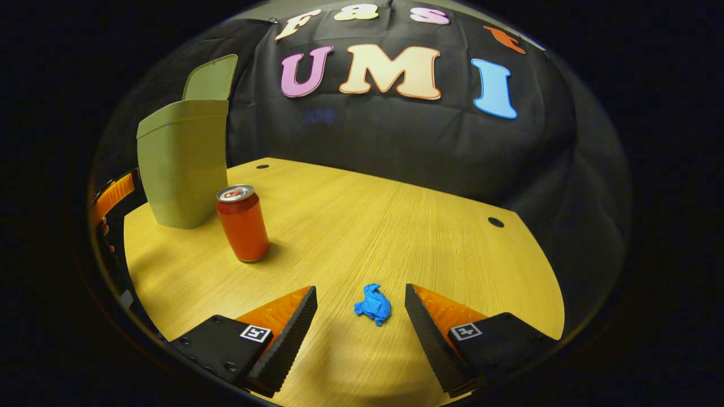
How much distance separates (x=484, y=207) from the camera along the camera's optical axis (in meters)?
0.48

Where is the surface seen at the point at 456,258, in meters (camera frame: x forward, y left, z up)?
(0.270, -0.163, -0.069)

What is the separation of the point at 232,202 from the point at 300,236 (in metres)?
0.14

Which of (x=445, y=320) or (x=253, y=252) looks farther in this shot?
(x=253, y=252)

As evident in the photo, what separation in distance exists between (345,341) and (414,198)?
1.407 ft

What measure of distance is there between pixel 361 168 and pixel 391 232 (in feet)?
1.28

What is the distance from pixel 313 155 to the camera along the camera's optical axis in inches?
27.12

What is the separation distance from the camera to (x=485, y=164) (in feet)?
1.48

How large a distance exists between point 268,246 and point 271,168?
0.54 meters

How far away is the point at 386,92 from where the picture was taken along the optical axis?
0.45m

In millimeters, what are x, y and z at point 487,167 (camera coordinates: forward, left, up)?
(451, -404, 192)

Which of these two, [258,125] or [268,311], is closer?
[268,311]

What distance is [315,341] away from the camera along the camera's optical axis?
0.14 meters

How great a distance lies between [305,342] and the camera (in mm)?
140

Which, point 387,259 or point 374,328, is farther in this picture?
point 387,259

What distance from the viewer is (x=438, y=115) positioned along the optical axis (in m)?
0.43

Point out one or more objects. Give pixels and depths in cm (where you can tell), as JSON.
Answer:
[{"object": "small blue crumpled paper", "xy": [373, 305], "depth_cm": 18.2}, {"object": "yellow wooden table", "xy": [367, 226], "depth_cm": 34.4}, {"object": "bin", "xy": [181, 164]}, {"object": "red pop can", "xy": [243, 223], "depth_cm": 19.6}]

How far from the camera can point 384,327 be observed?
16.4 centimetres
